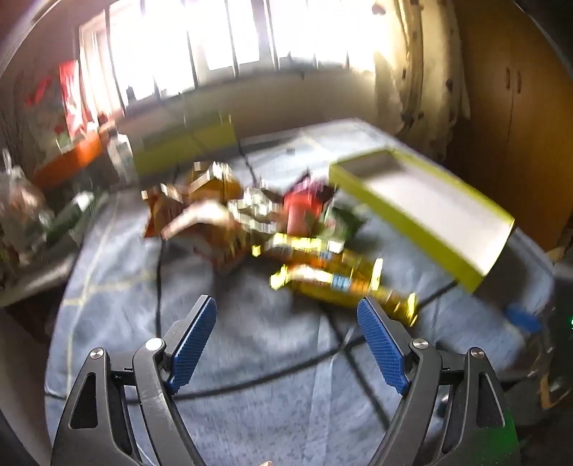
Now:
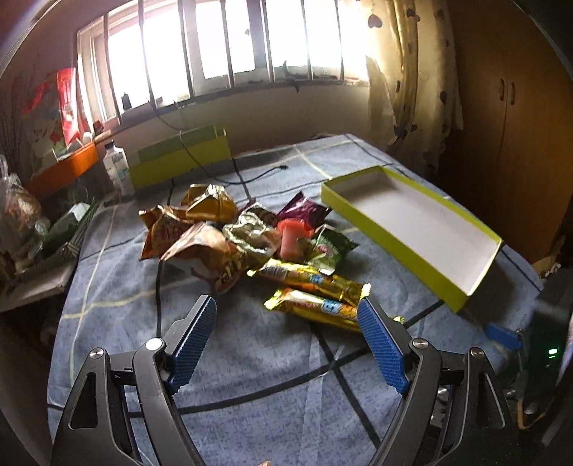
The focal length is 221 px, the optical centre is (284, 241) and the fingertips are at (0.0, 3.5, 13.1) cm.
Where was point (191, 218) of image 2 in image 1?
[195, 199]
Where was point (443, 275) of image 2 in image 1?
[457, 255]
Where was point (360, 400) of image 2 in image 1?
[374, 387]
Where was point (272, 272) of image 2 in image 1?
[278, 252]
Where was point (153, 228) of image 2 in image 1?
[156, 209]
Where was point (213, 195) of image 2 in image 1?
[218, 176]
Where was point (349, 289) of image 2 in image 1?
[360, 266]
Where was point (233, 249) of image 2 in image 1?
[238, 227]
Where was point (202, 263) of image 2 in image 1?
[205, 240]
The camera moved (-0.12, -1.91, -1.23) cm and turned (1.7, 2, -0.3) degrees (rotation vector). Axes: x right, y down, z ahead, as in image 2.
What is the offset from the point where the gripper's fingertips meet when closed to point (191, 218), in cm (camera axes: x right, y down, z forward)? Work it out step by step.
Match in image 1: (195, 199)
Lens distortion: too large to triangulate
Depth ≈ 27.1 cm
Right of the camera ≈ -12.3 cm
Down from the camera ≈ -2.9 cm
Offset = (right, down, depth) - fingertips = (-12.3, -2.9, 27.1) - (0.0, 3.5, 13.1) = (-12.3, -6.4, 14.0) cm
Would the fingertips close on that exact spot? no
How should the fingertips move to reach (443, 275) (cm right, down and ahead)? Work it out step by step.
Match in image 1: (457, 255)
Lens distortion: too large to triangulate
Depth ≈ 19.0 cm
Right of the camera ≈ 17.1 cm
Down from the camera ≈ 3.7 cm
Offset = (right, down, depth) - fingertips = (17.1, 3.7, 19.0) - (0.0, 3.5, 13.1) = (17.1, 0.2, 5.9) cm
Would the fingertips close on that exact spot? no
